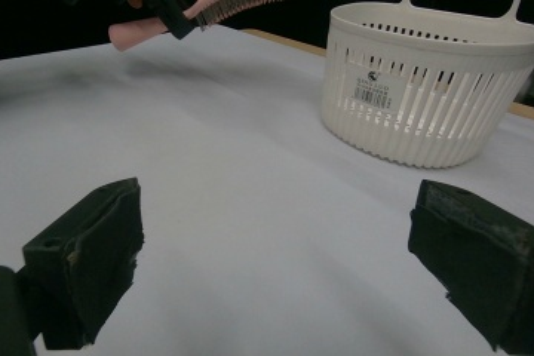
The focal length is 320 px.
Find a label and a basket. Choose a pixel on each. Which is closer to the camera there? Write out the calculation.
Label: pixel (377, 88), depth ≈ 24.6 cm
Basket: pixel (427, 70), depth ≈ 21.8 cm
Depths: 21.8 < 24.6
Closer: basket
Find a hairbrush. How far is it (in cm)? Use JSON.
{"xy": [181, 17], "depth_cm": 34.7}
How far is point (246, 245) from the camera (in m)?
0.200
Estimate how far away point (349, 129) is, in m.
0.286
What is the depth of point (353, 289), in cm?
17.5
